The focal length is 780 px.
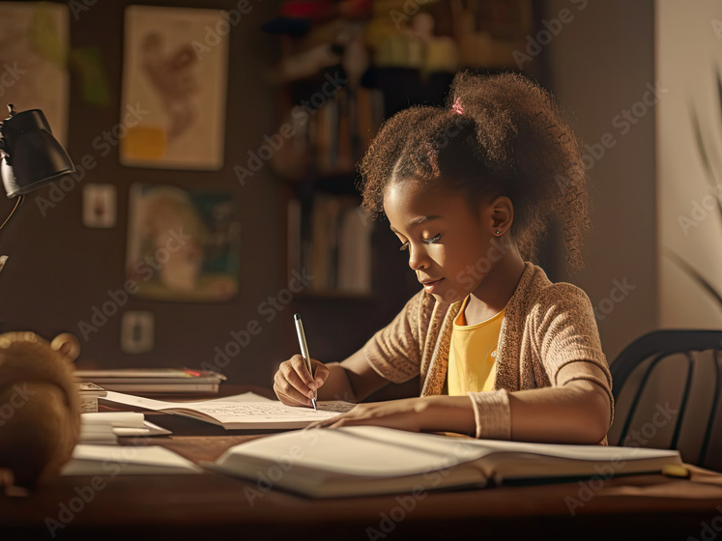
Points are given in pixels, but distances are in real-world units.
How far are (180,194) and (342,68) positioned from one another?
0.75 m

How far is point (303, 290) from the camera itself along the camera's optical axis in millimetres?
2717

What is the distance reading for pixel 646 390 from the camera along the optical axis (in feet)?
7.64

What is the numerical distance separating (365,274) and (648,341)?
117 centimetres

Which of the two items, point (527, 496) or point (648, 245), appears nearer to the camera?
point (527, 496)

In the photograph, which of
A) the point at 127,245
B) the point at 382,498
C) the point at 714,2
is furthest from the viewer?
the point at 127,245

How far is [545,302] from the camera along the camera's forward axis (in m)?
1.13

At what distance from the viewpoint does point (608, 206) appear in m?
2.38

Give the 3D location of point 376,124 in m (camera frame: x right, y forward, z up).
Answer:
(0.05, 2.42, 0.45)

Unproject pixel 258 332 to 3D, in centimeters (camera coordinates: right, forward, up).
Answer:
(-37, 282, -23)

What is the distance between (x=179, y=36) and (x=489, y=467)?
8.18ft

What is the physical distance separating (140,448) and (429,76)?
188 centimetres

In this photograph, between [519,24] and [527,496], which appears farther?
[519,24]

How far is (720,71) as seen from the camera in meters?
2.29

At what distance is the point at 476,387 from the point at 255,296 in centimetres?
164

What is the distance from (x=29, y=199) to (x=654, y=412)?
217cm

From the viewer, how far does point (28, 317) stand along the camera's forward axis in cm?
269

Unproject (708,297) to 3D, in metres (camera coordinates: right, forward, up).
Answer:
(1.02, 2.31, -0.08)

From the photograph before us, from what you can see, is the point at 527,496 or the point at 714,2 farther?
the point at 714,2

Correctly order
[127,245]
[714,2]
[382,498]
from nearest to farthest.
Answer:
[382,498] < [714,2] < [127,245]

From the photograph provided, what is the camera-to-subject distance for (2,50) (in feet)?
8.75

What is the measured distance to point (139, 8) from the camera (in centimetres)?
274

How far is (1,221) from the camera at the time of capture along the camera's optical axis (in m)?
2.67
